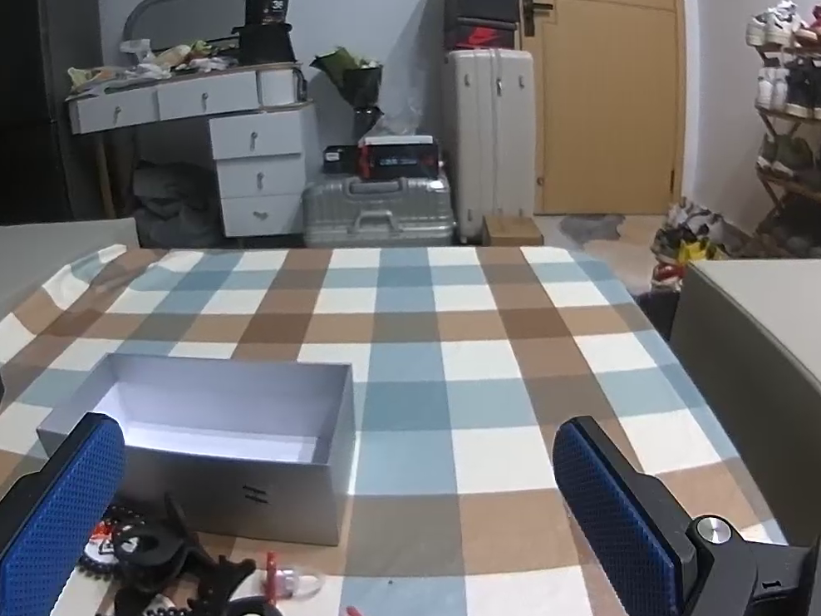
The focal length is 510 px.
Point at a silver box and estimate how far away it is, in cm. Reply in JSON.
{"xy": [350, 212], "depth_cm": 160.7}
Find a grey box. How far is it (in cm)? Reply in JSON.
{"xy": [248, 445], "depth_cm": 34.0}
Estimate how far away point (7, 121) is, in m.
1.799
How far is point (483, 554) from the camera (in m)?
0.240
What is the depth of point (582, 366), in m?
0.398
